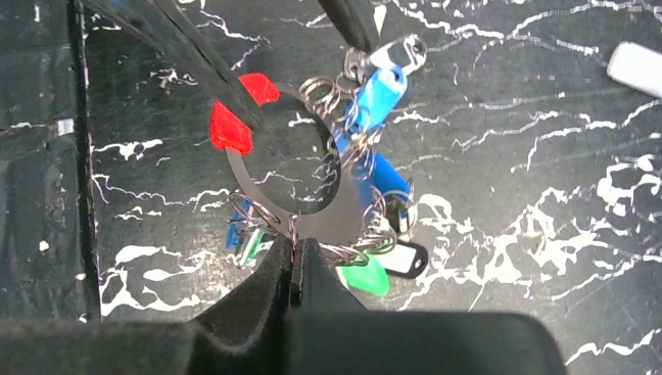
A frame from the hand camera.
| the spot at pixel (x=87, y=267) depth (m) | 0.261 |
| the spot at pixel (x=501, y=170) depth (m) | 0.276 |
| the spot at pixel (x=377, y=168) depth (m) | 0.240 |
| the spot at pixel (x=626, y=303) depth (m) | 0.267 |
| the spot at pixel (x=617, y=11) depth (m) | 0.293 |
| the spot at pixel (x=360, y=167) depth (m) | 0.248 |
